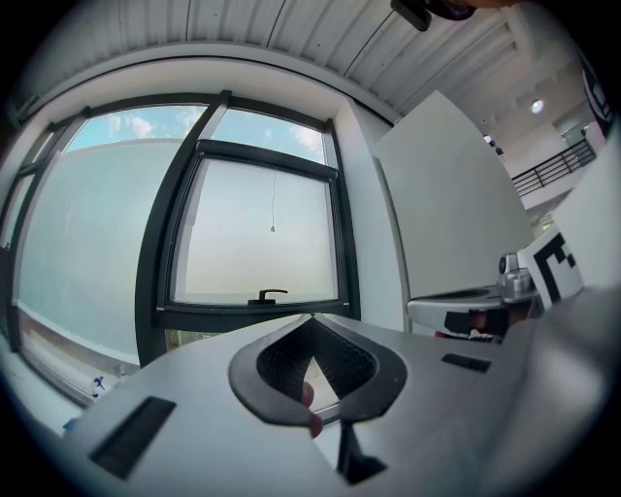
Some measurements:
sensor-to-pixel (x=182, y=212) distance ... 51.8 cm
handle (x, y) ... (x=264, y=293)
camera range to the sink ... not in view
